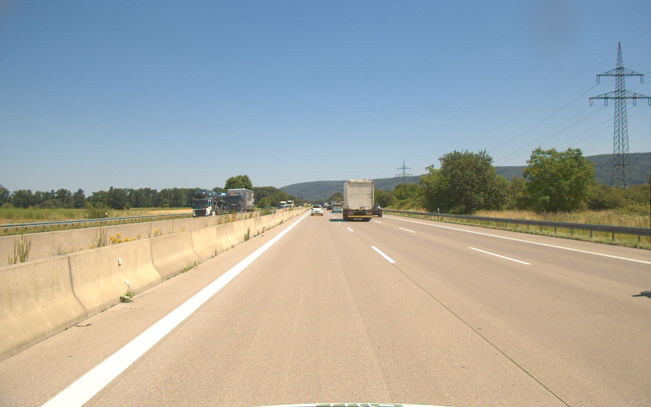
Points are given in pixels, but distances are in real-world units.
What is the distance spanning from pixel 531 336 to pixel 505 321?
85 centimetres

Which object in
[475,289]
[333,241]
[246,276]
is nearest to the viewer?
[475,289]

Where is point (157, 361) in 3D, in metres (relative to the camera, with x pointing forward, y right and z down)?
(5.35, -1.70, 1.50)

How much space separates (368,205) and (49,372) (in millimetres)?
47113

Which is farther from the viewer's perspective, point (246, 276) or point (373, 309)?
point (246, 276)

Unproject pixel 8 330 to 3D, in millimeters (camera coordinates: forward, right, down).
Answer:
(5635, -3316, 1282)

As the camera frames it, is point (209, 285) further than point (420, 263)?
No

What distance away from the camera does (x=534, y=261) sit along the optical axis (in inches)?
611

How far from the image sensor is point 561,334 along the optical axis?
653cm

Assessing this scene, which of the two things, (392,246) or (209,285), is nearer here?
(209,285)

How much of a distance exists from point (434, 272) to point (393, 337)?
21.6 feet

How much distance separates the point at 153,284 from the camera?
33.3ft

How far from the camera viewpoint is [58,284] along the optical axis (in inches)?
269

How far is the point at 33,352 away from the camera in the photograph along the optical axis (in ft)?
18.7

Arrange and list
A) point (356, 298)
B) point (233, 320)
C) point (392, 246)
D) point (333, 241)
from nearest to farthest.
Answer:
point (233, 320)
point (356, 298)
point (392, 246)
point (333, 241)

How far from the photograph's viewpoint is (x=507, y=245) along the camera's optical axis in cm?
2240

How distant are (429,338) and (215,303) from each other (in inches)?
146

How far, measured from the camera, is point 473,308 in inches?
327

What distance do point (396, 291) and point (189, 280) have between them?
4.17 metres

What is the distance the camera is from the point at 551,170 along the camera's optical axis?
60.5m

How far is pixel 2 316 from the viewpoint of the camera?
5626 millimetres

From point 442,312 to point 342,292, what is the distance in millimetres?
2229

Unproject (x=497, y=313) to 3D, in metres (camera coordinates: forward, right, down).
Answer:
(7.91, 2.41, 1.56)
